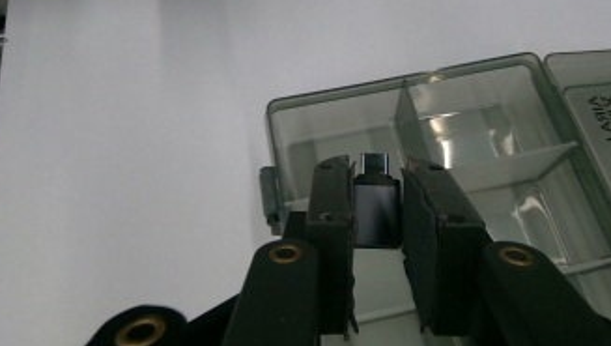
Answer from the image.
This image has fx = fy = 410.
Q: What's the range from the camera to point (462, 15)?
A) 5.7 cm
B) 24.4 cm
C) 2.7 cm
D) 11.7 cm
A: B)
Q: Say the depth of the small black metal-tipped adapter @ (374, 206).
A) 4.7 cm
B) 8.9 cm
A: B)
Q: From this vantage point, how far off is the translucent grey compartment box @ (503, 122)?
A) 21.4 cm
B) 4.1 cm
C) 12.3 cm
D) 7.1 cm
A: A)
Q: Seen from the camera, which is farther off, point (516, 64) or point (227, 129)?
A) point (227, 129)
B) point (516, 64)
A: A)
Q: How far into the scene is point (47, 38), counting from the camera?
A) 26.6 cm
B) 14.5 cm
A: A)
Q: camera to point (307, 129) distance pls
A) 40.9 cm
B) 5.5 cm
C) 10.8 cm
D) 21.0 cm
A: D)
